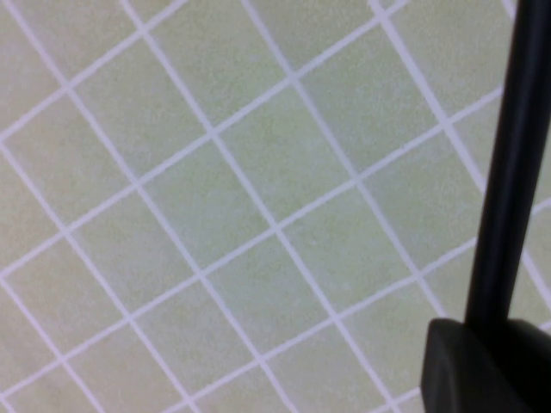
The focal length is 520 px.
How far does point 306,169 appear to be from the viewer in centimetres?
20.8

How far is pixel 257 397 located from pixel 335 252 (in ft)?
0.252

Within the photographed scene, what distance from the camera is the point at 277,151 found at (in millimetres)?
207

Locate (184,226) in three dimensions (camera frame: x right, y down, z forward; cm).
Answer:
(-3.5, 0.6, 21.6)

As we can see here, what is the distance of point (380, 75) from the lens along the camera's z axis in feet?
0.649

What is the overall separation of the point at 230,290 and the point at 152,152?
0.218 ft

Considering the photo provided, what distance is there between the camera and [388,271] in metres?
0.216

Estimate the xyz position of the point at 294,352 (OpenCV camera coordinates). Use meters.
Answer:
(0.012, 0.062, 0.228)

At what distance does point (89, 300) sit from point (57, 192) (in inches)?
1.94

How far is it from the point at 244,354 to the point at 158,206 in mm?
75

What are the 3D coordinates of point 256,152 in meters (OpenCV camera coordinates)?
(-0.005, -0.024, 0.208)

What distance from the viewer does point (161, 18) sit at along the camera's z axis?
0.198 m

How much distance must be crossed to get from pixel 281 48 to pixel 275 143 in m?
0.036

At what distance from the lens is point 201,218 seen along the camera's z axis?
0.706ft

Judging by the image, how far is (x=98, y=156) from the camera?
0.212 meters

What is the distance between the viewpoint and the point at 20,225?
222 mm

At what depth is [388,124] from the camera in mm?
202

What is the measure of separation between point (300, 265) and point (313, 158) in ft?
0.149
